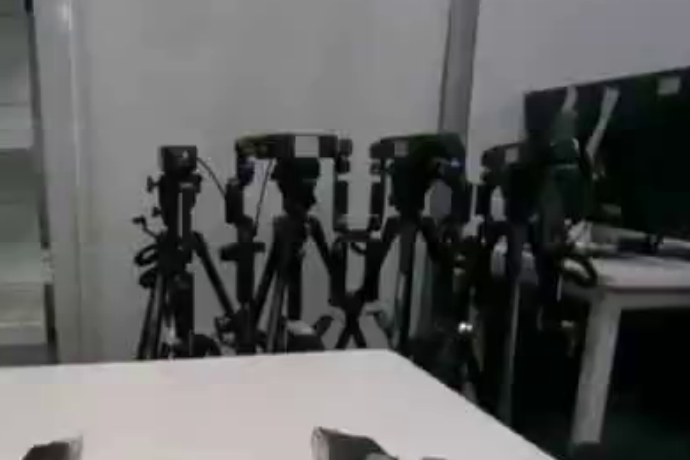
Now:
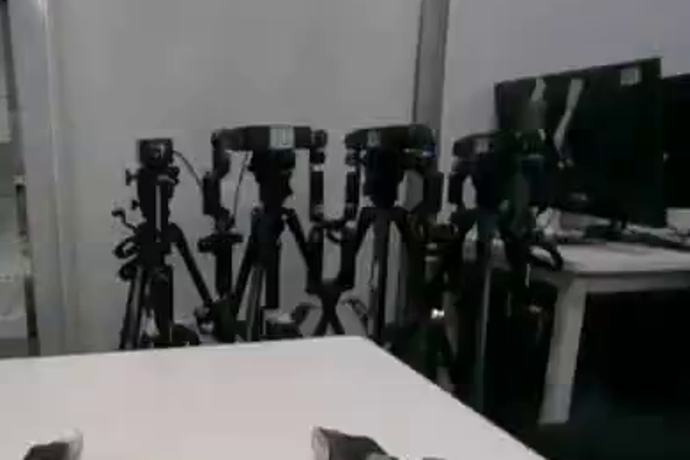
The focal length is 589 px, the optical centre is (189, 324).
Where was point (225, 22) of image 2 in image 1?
[250, 30]
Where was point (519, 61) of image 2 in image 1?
[550, 70]
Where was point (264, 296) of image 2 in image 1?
[286, 306]
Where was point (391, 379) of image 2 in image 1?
[420, 395]
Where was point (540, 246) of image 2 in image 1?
[573, 259]
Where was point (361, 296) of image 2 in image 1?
[385, 308]
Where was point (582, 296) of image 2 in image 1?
[617, 311]
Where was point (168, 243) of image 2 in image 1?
[190, 251]
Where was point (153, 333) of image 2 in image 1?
[173, 342]
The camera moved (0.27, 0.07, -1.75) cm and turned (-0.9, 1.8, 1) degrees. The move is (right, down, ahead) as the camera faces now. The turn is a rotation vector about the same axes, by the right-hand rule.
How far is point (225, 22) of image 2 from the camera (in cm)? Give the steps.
Match in image 1: (250, 30)
Lens distortion: small
Without the rotation = (250, 30) rotated by (0.9, -1.8, -1) degrees = (227, 18)
Disparity in y = 18 − 22 = -4 px, too small to triangulate
Estimated depth ≈ 159.5 cm
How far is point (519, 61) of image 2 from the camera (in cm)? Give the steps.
Match in image 1: (550, 70)
Lens distortion: small
Without the rotation = (550, 70) rotated by (0.9, -1.8, -1) degrees = (523, 58)
Disparity in x = 523 − 519 = 4 px, too small to triangulate
Estimated depth ≈ 173.2 cm
